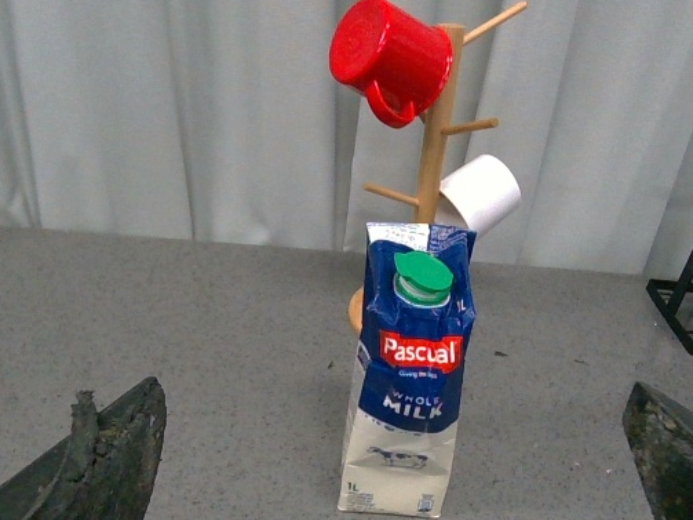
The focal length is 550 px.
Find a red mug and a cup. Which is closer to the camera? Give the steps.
Red mug: at (393, 58), depth ≈ 39.8 cm
Cup: at (480, 193), depth ≈ 51.0 cm
Compare the depths: 39.8 < 51.0
Answer: red mug
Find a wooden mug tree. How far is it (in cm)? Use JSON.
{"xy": [437, 117], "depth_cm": 46.6}
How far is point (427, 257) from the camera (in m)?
0.309
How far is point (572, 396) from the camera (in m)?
0.513
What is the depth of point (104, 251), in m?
0.678
